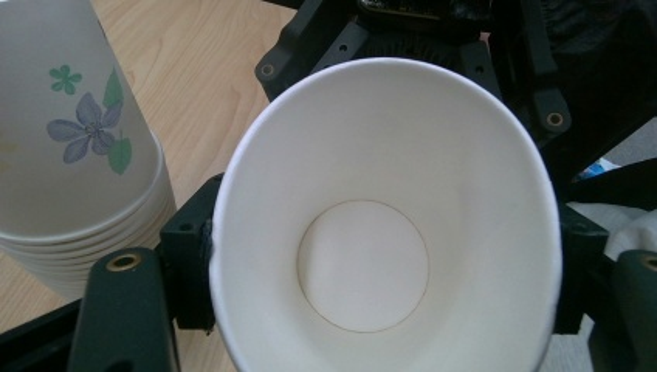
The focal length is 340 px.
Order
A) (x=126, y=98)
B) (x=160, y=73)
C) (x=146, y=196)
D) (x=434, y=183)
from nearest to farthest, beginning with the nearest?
(x=434, y=183)
(x=126, y=98)
(x=146, y=196)
(x=160, y=73)

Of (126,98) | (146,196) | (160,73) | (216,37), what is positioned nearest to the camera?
(126,98)

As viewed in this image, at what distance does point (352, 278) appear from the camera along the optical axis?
113 millimetres

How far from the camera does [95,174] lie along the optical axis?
4.55 inches

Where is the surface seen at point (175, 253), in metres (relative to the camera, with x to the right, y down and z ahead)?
(-0.031, 0.014, 0.069)

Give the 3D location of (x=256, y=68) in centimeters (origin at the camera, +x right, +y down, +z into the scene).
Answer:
(-2.8, -4.5, 12.9)

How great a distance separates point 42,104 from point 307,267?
0.091 metres

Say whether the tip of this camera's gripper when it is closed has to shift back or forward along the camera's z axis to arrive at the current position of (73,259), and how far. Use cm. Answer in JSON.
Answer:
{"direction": "forward", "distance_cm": 2.1}

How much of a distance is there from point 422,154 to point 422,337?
0.163ft

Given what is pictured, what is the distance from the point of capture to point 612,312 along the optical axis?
2.42 inches

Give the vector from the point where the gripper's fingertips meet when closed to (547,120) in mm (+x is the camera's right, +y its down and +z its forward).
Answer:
(66, -30, 2)

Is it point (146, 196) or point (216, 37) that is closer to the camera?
point (146, 196)

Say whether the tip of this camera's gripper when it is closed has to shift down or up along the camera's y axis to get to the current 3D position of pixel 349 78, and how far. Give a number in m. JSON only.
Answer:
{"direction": "up", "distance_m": 0.033}

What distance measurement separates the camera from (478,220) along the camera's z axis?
3.39 inches

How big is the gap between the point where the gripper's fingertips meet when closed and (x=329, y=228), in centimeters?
1.3

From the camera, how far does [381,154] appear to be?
3.84 inches

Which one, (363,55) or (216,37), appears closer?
(363,55)

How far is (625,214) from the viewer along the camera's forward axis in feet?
0.865

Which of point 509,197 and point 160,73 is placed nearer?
point 509,197

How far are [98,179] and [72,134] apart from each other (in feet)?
0.066

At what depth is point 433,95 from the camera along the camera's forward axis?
79 mm

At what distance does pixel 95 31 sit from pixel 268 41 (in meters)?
0.328

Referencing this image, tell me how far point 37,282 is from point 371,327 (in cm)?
20.7

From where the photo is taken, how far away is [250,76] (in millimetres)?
355

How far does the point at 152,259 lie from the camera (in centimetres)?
6.6

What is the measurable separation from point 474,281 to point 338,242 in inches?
1.86

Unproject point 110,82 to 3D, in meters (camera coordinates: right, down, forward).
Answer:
(-0.071, -0.034, 0.109)
